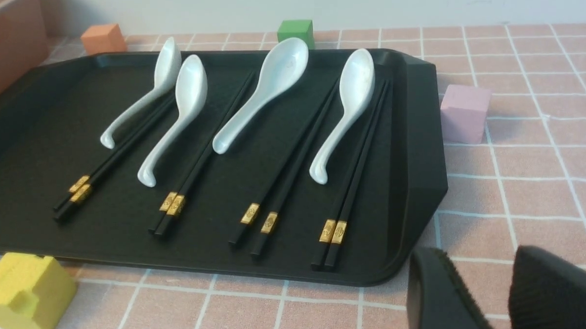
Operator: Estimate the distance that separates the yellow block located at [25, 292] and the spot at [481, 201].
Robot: 11.6 in
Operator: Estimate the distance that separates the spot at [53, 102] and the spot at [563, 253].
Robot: 18.8 in
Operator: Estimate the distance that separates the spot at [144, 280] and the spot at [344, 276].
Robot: 5.1 in
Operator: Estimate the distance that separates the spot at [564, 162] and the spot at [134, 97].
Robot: 15.7 in
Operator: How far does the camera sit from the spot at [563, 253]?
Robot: 10.7 in
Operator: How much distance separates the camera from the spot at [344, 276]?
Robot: 10.3 in
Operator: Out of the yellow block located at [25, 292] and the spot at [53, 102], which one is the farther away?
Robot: The spot at [53, 102]
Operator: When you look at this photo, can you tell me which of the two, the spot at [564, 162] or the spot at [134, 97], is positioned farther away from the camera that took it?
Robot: The spot at [134, 97]
